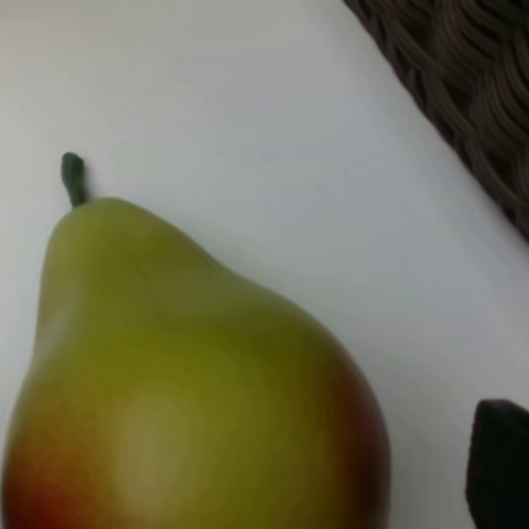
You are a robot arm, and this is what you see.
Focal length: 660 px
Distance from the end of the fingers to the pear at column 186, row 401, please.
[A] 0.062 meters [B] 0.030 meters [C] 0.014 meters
[B] 0.030 meters
